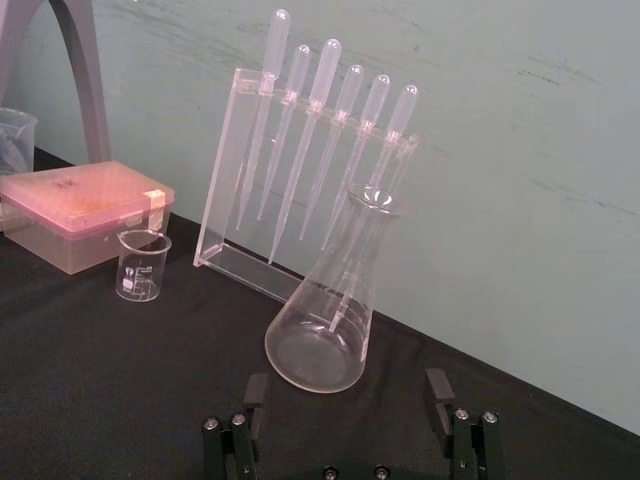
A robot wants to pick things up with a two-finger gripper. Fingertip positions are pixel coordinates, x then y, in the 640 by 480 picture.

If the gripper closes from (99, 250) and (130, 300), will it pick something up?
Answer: No

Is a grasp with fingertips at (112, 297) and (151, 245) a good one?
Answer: Yes

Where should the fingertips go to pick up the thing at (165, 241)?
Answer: [[100, 267], [179, 274]]

